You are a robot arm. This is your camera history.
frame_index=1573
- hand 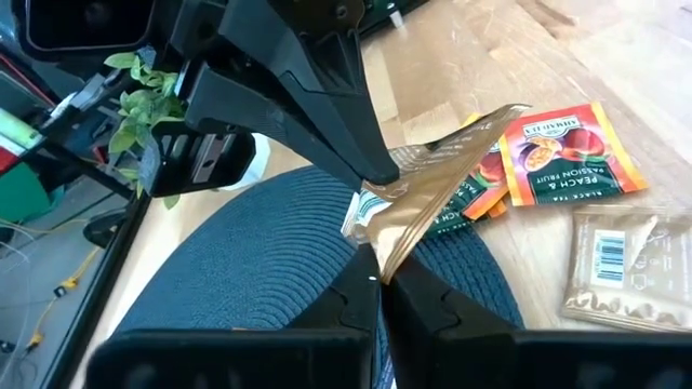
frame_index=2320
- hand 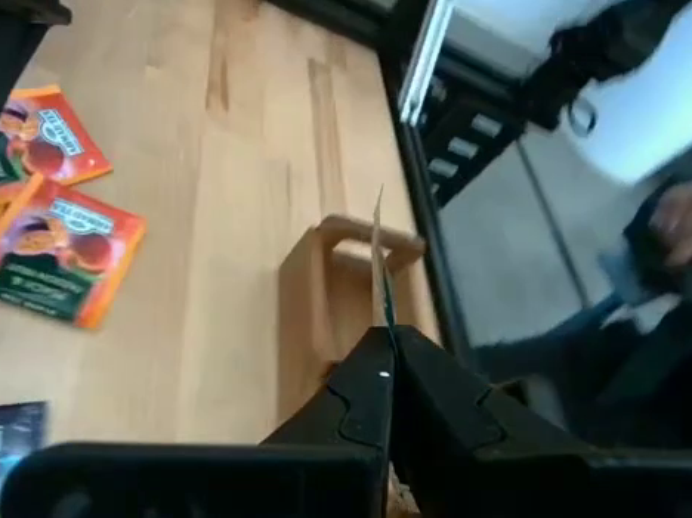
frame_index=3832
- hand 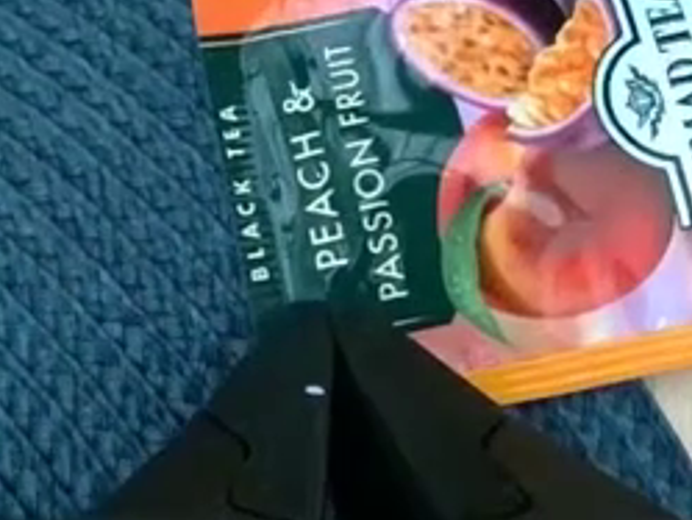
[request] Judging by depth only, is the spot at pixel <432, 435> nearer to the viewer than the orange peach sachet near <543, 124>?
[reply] Yes.
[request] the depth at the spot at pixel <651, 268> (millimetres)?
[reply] 106
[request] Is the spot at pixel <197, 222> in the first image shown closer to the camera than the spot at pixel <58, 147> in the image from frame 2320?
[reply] No.
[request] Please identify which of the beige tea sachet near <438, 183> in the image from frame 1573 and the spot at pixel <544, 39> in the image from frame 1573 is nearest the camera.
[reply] beige tea sachet near <438, 183> in the image from frame 1573
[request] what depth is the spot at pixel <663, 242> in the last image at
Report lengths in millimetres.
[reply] 107
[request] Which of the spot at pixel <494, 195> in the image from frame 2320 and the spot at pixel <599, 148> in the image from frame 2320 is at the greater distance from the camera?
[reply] spot at pixel <599, 148> in the image from frame 2320
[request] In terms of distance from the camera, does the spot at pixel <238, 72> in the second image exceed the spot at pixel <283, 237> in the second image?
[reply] Yes.
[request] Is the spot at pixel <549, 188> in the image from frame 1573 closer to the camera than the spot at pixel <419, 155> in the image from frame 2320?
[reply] Yes.
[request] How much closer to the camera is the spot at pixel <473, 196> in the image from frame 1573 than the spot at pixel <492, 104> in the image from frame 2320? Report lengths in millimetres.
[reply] 396
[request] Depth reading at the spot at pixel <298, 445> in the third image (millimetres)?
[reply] 70
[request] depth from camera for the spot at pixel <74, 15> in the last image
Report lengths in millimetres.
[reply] 105
